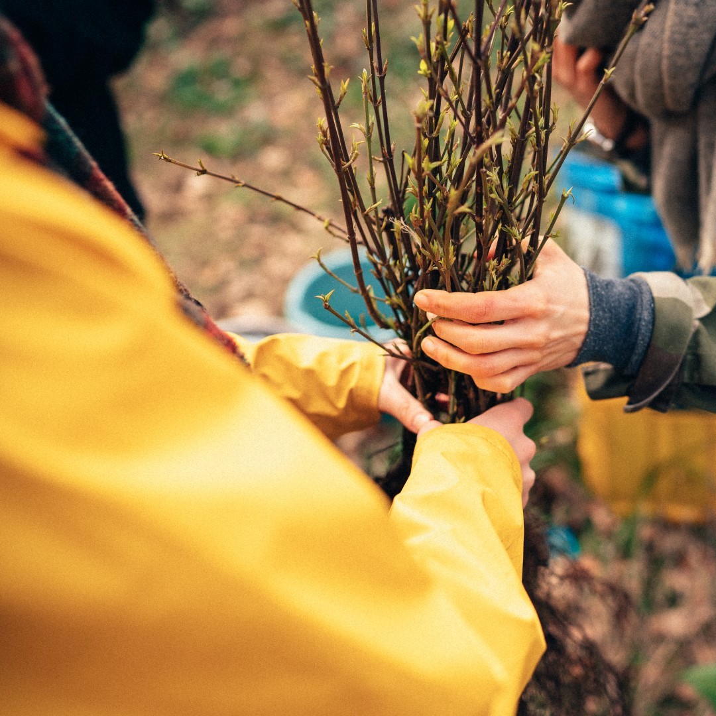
From the camera, how far is the navy blue sweater cuff, in centimeters? No need to be exact. Number only.
72
Which lies at the greater depth: the yellow plastic crate or the yellow jacket sleeve seen at <321, 378>?
yellow plastic crate
Estimate how far from the lens the blue plastic bucket seen at <620, 220> is. [centimeters] No need to be exact. Number only.
120
What's your best estimate of how long the navy blue sweater cuff is, in centimeters? No need to be exact. Number only.
8
